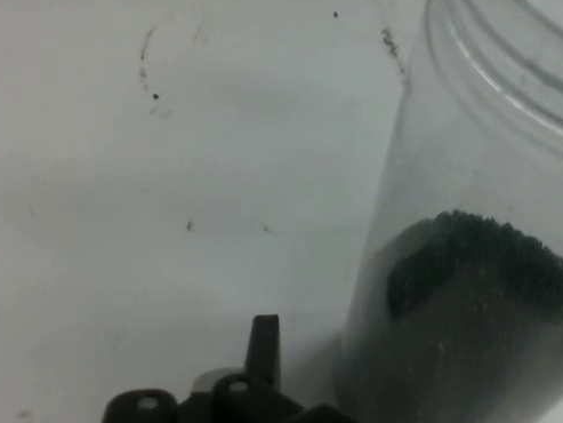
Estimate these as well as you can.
Depth-wise, which is further back, pixel (40, 396) or pixel (130, 32)? Reply in plain English.
pixel (130, 32)
Which is closer: pixel (1, 229), pixel (215, 36)? Reply in plain English.
Pixel (1, 229) sits closer.
Checking: how far is pixel (170, 226) from my camera right now? Reply in plain English.
I'd estimate 277 mm.
Give an estimate of the distance between pixel (1, 229) and pixel (40, 396). Reply in plain English.
I'd say 71 mm.
Please give distance of pixel (130, 32) from pixel (11, 302). Reply in plain English.
It's about 146 mm.
Work out how far pixel (11, 302) is from the camera's viewpoint. Reply in plain English.
Roughly 257 mm from the viewpoint.
Tell me how far it is between pixel (279, 166) and pixel (215, 36). Reply in plain English.
About 85 mm, straight-line.
Depth of pixel (279, 166) from the viewer? Reply in plain English.
About 295 mm.
